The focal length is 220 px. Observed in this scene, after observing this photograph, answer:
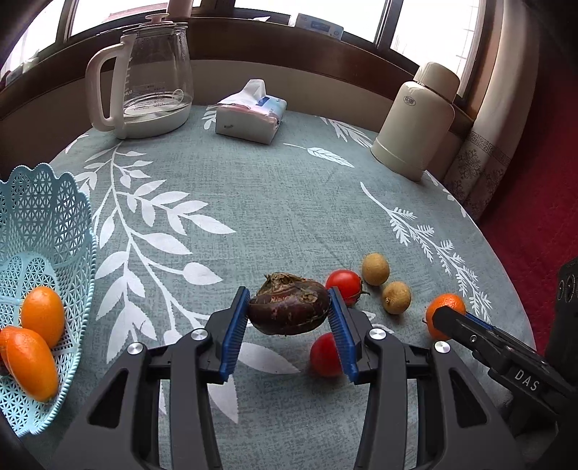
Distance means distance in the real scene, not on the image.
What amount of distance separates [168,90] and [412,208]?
1.393 feet

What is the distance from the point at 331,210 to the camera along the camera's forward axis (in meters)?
0.240

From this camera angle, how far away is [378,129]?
60.2 cm

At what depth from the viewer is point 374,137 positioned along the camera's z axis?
49.0 cm

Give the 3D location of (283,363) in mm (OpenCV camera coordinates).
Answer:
(-2, 81, 126)

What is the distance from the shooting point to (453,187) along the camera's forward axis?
0.775 metres

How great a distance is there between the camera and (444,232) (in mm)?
282

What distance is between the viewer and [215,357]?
6.9 centimetres

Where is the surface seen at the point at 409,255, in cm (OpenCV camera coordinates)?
(13.8, 2.0, 22.3)

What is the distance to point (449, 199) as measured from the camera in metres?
0.369

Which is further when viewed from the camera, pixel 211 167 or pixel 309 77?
pixel 309 77

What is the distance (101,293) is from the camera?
0.117 m

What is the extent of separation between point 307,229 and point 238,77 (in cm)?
45.0

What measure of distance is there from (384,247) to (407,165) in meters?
0.244

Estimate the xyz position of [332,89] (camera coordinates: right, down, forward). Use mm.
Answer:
(123, -396, 494)

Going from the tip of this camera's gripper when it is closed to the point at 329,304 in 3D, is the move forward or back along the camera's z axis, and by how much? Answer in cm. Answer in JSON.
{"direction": "back", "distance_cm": 2.5}

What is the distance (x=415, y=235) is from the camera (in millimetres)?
250

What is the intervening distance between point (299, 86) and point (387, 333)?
0.579 metres

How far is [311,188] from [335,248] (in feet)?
0.280

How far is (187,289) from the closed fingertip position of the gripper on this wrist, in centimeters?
7.1

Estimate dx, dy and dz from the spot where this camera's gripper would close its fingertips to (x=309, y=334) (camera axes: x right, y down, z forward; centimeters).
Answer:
(1.6, 3.3, 1.3)

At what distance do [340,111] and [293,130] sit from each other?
10.28 inches

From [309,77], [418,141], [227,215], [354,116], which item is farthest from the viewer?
[354,116]

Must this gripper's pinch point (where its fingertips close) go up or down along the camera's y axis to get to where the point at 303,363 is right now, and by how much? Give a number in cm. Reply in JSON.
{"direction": "down", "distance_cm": 4.8}

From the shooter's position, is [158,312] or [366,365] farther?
[158,312]

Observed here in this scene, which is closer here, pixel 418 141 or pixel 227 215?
pixel 227 215

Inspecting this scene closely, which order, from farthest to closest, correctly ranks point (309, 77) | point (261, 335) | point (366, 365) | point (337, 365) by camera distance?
1. point (309, 77)
2. point (261, 335)
3. point (337, 365)
4. point (366, 365)
